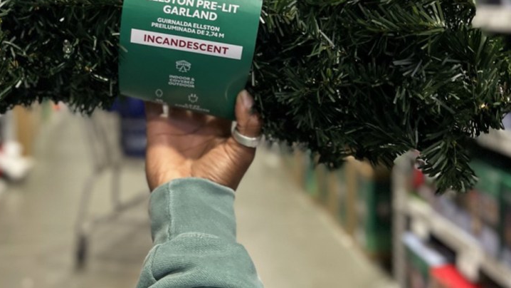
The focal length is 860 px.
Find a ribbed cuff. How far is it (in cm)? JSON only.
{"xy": [191, 209], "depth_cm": 80.3}
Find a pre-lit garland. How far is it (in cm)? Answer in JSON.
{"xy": [309, 40], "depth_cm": 77.8}
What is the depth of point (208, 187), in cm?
82.0
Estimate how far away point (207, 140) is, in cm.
86.8
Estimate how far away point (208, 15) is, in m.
0.79
